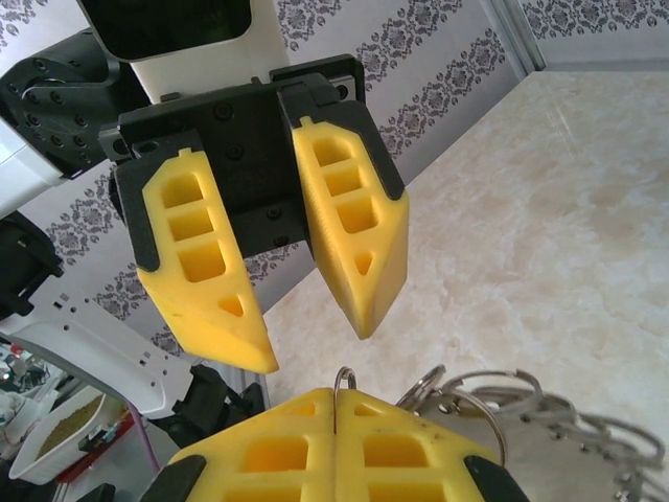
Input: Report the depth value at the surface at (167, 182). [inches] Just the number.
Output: 4.6
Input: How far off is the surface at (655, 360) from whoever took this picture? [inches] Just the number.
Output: 12.7
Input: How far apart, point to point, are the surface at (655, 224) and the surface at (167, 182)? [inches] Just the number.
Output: 18.1
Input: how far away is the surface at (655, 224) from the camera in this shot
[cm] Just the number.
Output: 40.0
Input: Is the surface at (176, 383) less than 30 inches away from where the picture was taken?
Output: yep
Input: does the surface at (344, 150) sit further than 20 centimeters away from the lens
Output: nope
